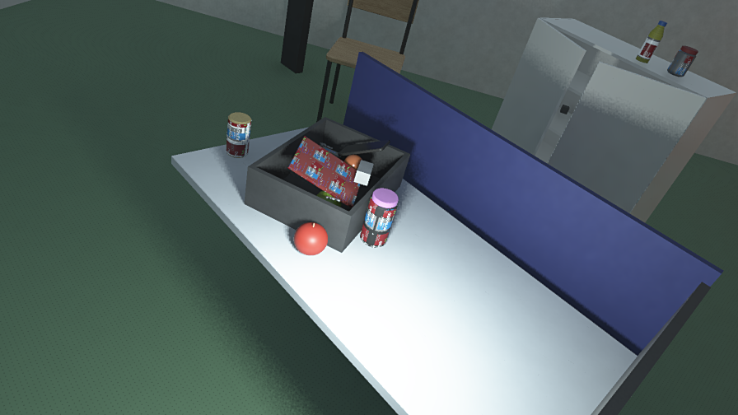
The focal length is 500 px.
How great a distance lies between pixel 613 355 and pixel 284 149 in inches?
38.69

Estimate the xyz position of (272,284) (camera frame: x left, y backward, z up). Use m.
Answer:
(0.387, -1.997, -0.308)

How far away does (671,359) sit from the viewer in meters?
2.171

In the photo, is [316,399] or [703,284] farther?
[316,399]

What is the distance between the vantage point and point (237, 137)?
1.450m

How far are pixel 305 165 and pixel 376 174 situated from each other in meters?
0.330

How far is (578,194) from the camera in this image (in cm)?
129.2

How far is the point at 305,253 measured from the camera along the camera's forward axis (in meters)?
1.197

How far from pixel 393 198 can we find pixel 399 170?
0.792ft

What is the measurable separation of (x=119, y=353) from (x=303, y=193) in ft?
2.981

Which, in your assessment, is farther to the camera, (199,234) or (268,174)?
(199,234)

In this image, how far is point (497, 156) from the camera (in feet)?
4.710

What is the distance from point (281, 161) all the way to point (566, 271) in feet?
2.778

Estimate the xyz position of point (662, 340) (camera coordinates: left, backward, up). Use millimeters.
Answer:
(-523, -889, -237)

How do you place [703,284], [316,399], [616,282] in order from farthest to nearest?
[316,399] > [616,282] > [703,284]

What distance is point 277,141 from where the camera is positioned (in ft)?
5.339

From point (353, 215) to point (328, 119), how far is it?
1.540 feet

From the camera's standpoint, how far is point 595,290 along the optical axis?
4.367ft

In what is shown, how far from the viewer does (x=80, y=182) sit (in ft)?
7.296

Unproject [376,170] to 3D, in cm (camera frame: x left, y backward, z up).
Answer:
(-2.2, -157.1, 11.8)

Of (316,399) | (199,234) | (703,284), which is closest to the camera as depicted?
(703,284)

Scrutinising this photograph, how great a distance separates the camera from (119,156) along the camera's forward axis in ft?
8.008

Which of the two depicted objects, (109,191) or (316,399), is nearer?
(316,399)
